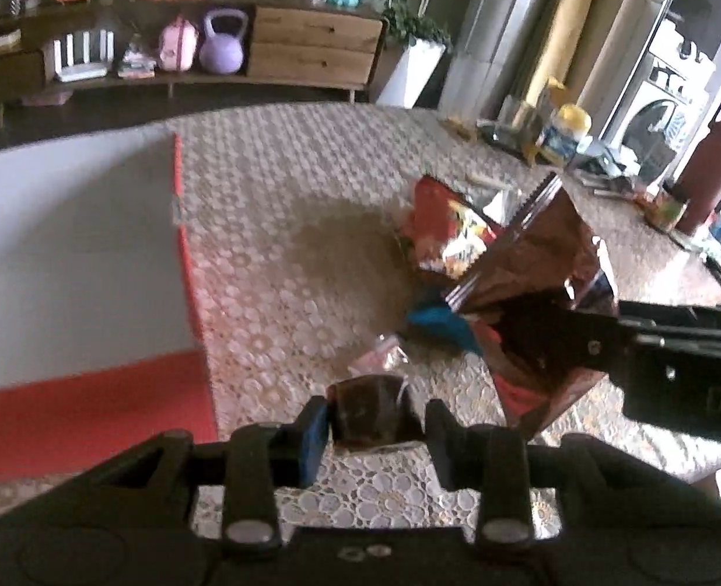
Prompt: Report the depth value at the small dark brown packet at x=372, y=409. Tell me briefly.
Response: 131 millimeters from the camera.

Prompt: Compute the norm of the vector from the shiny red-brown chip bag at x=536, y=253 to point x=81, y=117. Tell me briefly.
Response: I'd say 1845 millimeters.

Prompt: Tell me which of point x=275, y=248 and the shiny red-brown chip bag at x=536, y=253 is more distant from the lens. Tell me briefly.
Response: Point x=275, y=248 lies farther out.

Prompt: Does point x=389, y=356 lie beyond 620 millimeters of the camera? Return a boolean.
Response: false

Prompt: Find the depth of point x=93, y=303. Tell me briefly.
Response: Roughly 295 millimeters.

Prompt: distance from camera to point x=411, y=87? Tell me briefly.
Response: 1738 millimeters from the camera.

